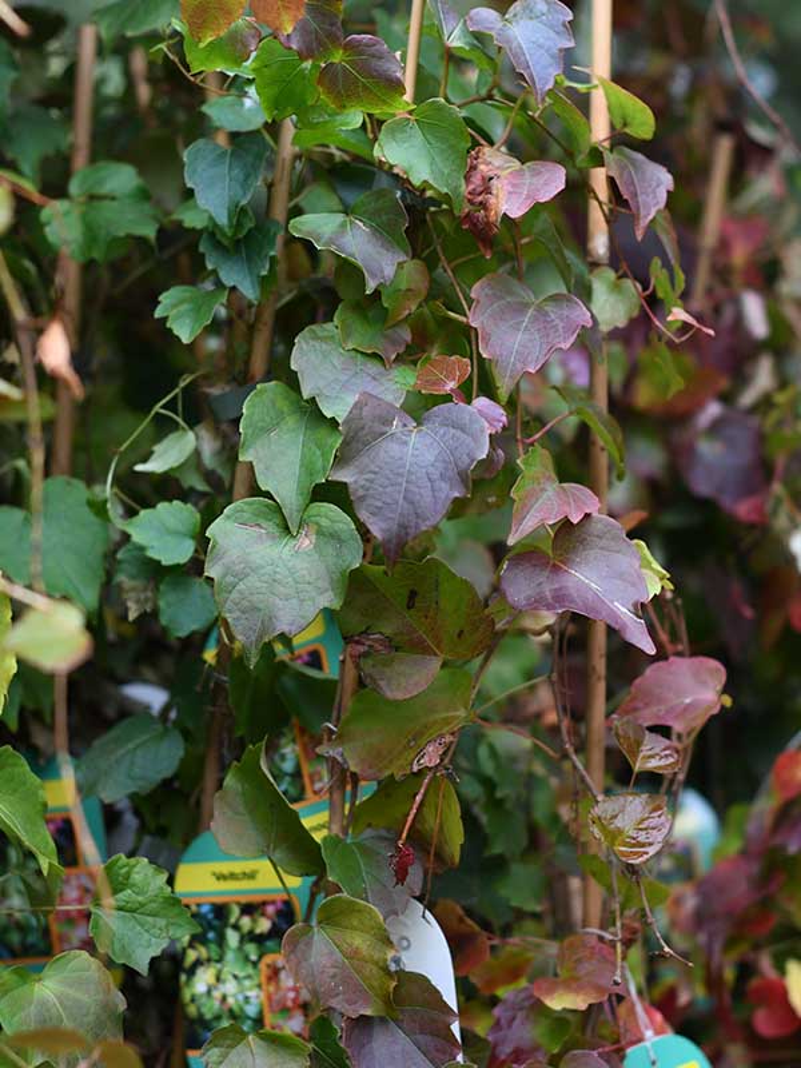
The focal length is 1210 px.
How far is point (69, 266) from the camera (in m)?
1.021
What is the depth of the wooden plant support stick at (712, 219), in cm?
154.1
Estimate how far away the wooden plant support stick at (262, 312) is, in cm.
78.3
